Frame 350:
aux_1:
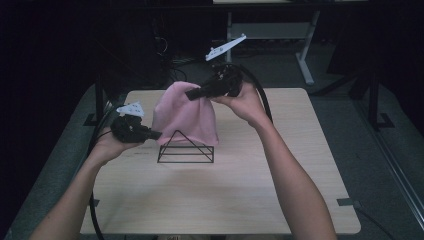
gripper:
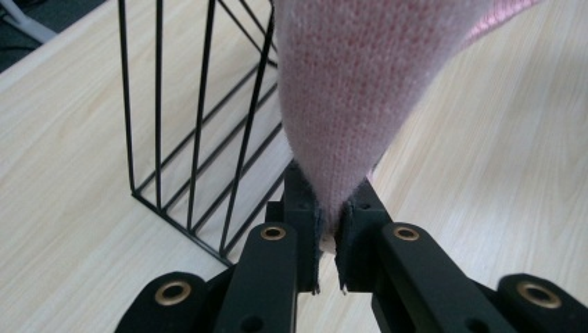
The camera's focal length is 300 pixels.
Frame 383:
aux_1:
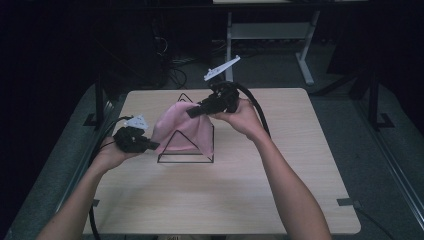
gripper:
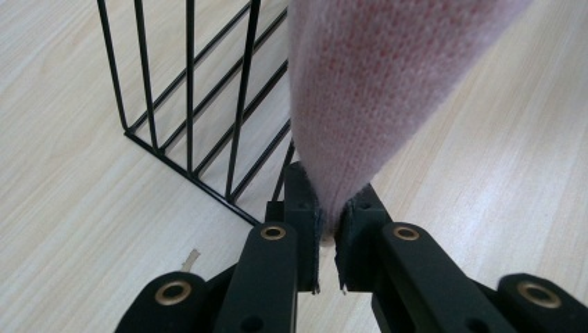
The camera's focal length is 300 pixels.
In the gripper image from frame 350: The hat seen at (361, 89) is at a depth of 6.5 cm.
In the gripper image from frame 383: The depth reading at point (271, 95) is 23.4 cm.
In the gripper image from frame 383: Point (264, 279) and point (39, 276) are 21.4 cm apart.
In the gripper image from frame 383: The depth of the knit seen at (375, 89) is 6.2 cm.
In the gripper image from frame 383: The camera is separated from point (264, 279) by 5.8 cm.
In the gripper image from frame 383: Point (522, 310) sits 5.2 cm from the camera.
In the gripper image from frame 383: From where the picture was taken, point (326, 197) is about 8.6 cm away.
